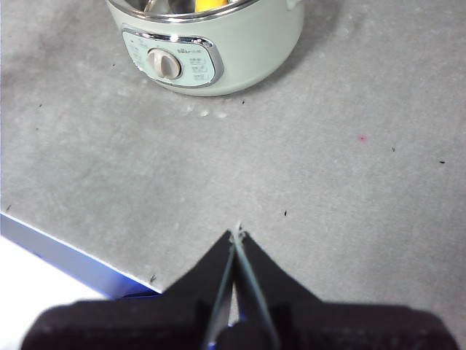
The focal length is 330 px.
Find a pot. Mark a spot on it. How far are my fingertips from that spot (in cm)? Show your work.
Where the fingertips would meet: pixel (238, 237), depth ≈ 13.4 cm
Pot: pixel (212, 44), depth ≈ 34.8 cm
Ahead = object depth - fingertip depth = 34.8 - 13.4 = 21.4 cm
Right of the fingertips ≈ -2.8 cm
Down from the fingertips ≈ -16.3 cm
Distance = sqrt(ahead^2 + right^2 + down^2) = sqrt(21.4^2 + (-2.8)^2 + (-16.3)^2) = 27.0 cm
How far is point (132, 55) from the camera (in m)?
0.398
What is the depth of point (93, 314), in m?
0.054
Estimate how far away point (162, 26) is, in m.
0.338
